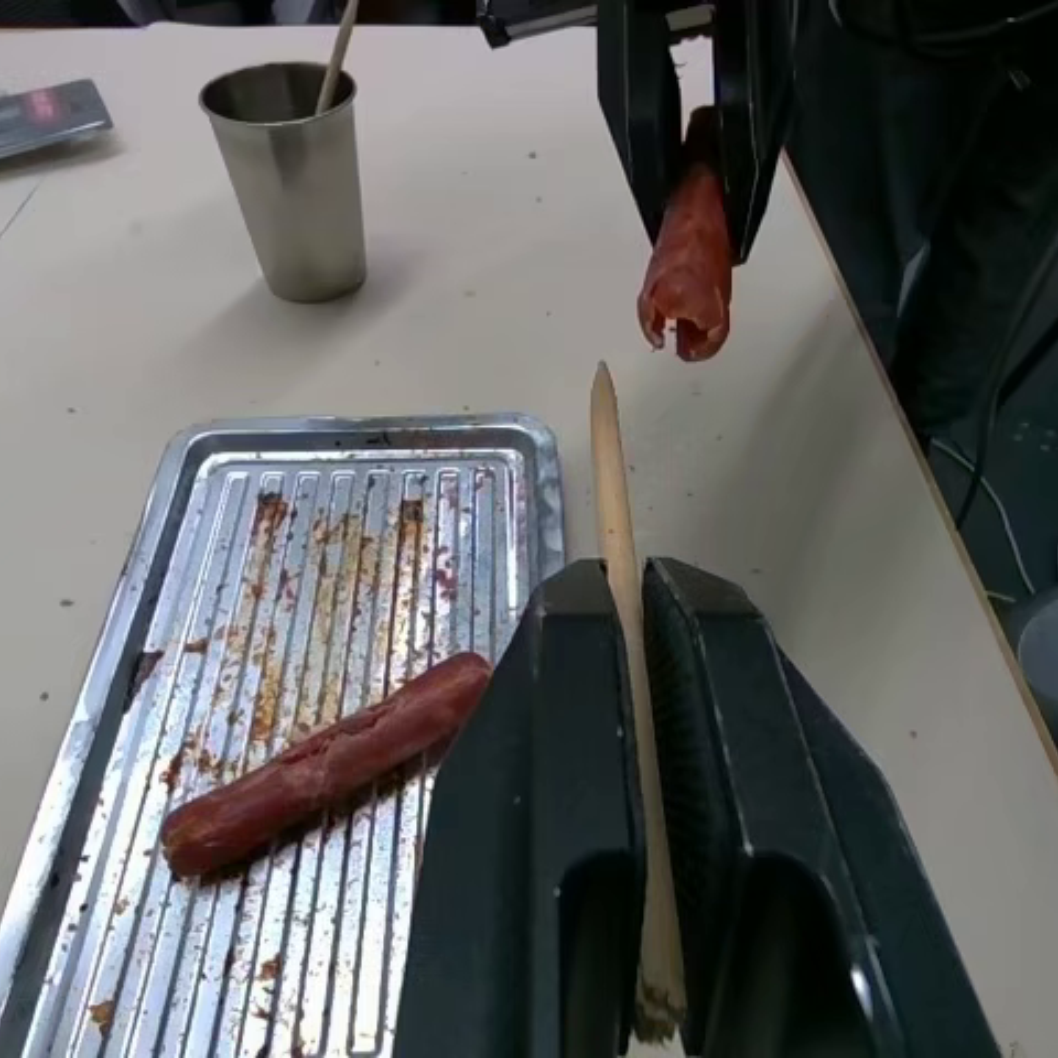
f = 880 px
I need the width of the cup located at (294, 177). Give it in millimetres. Just the number.
=> 52
Measure the cup located at (294, 177) for me, longest side. Give it in millimetres. Just the number.
=> 99
Distance between the wooden skewer located at (616, 530) and the cup located at (294, 177) please
Give it in millimetres. Just the number.
=> 305
Which is at a greater distance from the camera, the cup located at (294, 177) or the wooden skewer located at (616, 530)?
=> cup
